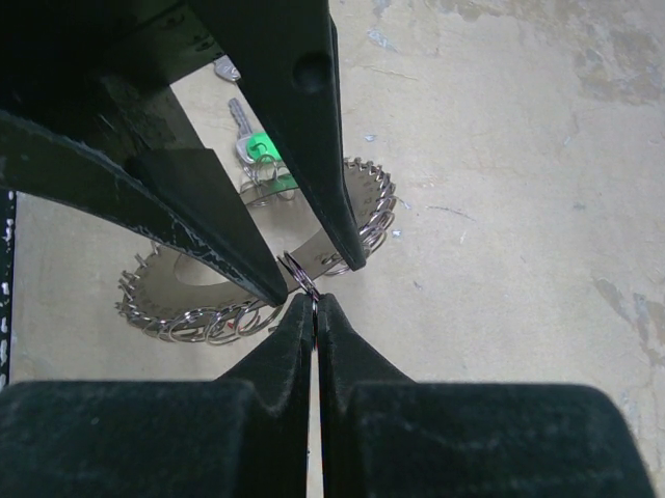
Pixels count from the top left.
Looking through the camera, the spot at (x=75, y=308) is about 250 millimeters away.
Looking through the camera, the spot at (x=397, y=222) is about 296 millimeters away.
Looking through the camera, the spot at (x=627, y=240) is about 319 millimeters away.
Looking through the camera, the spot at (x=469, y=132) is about 326 millimeters away.
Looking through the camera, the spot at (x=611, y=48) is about 373 millimeters away.
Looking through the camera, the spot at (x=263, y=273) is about 138 millimeters away.
